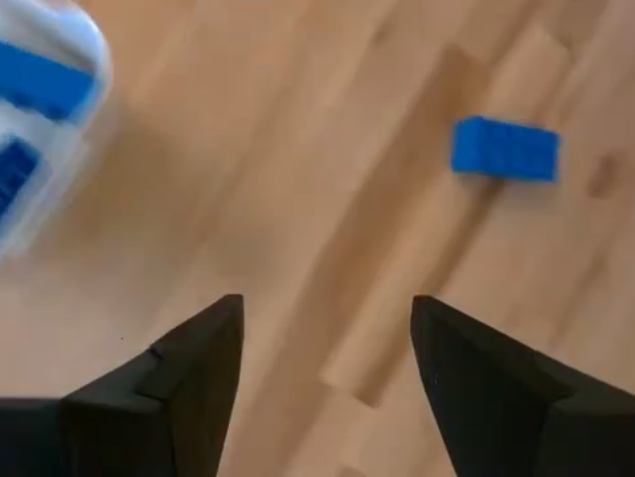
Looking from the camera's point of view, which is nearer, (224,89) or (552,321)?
(224,89)

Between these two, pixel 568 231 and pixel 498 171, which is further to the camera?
pixel 568 231

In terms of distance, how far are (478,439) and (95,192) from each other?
223 mm

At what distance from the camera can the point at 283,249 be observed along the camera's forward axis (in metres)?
0.26

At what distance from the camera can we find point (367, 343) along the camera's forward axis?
0.895ft

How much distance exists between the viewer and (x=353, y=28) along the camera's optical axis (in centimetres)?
26.3

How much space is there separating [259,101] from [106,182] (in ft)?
0.32

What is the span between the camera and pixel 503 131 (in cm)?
26.7

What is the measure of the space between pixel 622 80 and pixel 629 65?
0.01 metres

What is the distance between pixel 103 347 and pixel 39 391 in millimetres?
41

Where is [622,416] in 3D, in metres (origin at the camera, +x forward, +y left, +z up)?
(0.049, -0.034, -0.020)

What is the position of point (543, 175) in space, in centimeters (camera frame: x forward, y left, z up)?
(27.6, -14.1, 3.9)

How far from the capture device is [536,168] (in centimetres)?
27.4

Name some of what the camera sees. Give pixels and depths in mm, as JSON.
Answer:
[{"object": "blue brick", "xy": [507, 146], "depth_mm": 269}]

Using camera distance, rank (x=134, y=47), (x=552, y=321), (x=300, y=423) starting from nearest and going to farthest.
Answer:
(x=134, y=47)
(x=300, y=423)
(x=552, y=321)

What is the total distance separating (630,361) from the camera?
0.33 meters

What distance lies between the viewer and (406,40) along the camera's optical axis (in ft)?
0.89

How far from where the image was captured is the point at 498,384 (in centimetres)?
7.1
